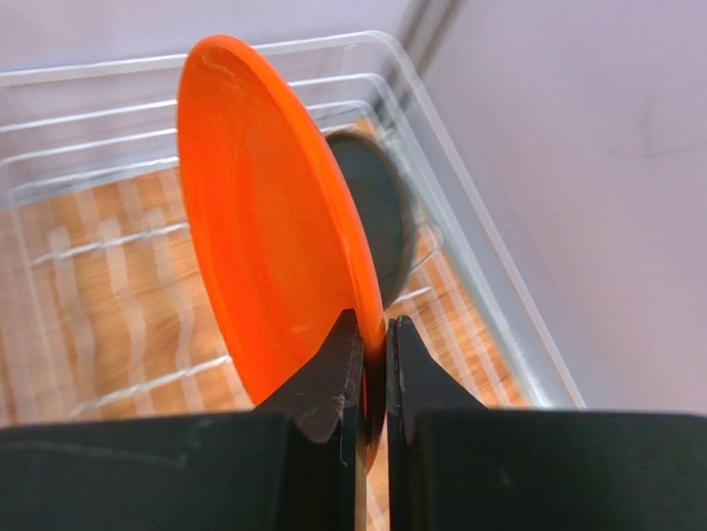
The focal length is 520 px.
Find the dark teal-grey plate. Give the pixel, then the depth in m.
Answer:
(379, 208), 0.363 m

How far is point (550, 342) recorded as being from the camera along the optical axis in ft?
1.478

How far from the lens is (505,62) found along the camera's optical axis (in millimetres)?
404

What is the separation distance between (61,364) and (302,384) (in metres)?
0.339

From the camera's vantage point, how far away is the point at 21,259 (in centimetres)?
38.9

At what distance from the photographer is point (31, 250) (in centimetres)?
39.3

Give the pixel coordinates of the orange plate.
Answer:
[257,245]

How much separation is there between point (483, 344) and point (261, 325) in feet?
0.967

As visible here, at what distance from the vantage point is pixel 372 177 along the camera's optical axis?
1.196 feet

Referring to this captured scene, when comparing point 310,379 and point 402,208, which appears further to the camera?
point 402,208

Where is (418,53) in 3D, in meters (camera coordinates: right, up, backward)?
(0.059, 0.192, -0.470)

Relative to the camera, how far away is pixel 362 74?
18.51 inches

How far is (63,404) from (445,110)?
1.279 ft

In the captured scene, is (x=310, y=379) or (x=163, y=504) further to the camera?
(x=310, y=379)

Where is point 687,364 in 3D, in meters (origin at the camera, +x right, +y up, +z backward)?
(0.231, -0.068, -0.346)

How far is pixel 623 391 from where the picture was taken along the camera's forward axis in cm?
39.9

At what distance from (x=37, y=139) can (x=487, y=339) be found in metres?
0.385

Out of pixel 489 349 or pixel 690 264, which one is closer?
pixel 690 264

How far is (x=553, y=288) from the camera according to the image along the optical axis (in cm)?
43.2
